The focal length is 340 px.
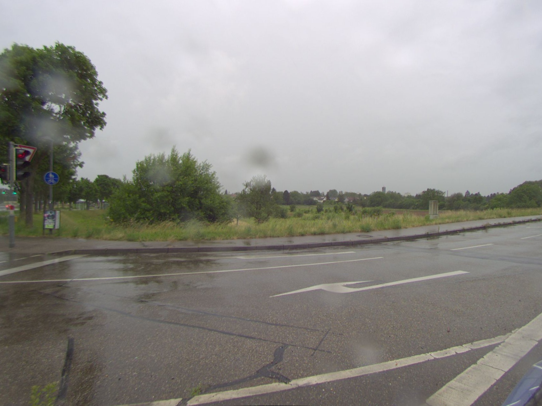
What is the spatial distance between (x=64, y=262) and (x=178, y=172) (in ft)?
40.4

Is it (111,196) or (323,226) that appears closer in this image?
(323,226)

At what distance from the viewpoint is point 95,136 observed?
20.8m

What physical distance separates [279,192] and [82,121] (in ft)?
108

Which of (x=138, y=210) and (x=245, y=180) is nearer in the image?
(x=138, y=210)

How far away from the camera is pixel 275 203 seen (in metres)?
48.3

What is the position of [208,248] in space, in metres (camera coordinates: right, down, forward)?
(-2.13, 1.49, 11.50)

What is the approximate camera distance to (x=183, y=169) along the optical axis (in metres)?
22.1

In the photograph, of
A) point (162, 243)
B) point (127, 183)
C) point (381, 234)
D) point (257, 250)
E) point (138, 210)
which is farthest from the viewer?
point (127, 183)

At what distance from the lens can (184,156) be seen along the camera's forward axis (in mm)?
24891

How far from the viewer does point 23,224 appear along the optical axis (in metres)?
17.2

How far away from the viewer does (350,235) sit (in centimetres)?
1443

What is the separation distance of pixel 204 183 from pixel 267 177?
2507cm

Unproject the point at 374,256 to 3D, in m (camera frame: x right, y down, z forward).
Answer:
(3.01, 1.50, 9.78)

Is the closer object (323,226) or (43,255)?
(43,255)

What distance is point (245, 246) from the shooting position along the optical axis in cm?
1176

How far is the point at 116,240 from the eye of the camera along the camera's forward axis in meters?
13.5

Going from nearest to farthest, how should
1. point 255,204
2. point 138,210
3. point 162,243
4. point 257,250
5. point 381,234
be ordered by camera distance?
point 257,250, point 162,243, point 381,234, point 138,210, point 255,204

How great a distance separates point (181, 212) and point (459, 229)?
1603 cm

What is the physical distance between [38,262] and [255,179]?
4050cm

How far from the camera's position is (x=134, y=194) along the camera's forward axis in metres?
23.4

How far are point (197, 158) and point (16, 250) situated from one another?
15686mm

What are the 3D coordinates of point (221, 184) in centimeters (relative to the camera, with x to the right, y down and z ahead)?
(-378, -132, 2541)
